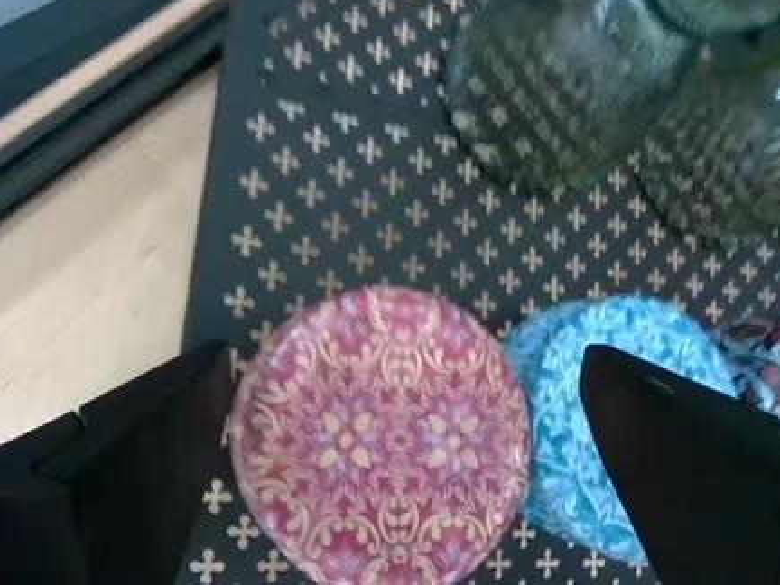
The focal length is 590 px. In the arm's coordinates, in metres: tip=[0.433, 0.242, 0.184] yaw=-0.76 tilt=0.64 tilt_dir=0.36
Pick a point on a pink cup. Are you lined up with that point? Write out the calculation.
Pink cup: at (381, 432)
Spot straight below the gripper: (387, 369)
Offset right in the picture ≈ -0.001 m
Offset up in the picture ≈ -0.012 m
Picture right, in the arm's axes = (cos(yaw), sin(yaw)) = (cos(-0.76), sin(-0.76)) = (0.725, -0.689)
Picture up, in the arm's axes = (-sin(yaw), cos(yaw)) = (0.689, 0.725)
Move = offset right × picture right + offset up × picture up = -0.001 × (0.725, -0.689) + (-0.012) × (0.689, 0.725) = (-0.009, -0.008) m
New position = tip + move = (0.433, 0.242) + (-0.009, -0.008) = (0.424, 0.234) m
Distance to move = √((-0.009)² + (-0.008)²) = 0.012 m
Lined up (within 0.02 m)? 0.012 < 0.02, so yes
